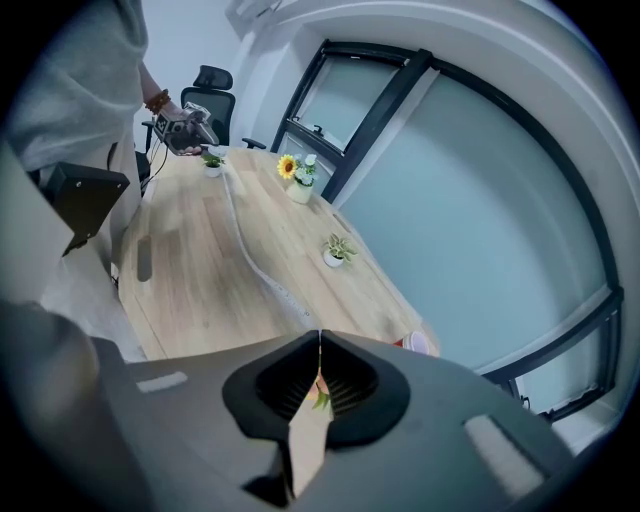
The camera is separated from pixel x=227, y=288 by 10.6 inches.
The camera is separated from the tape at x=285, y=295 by 12.8 inches.
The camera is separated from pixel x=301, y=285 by 14.2 inches.
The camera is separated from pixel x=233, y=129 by 47.9 inches.
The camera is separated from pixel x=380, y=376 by 2.0 inches.
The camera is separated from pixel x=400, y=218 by 31.8 inches.
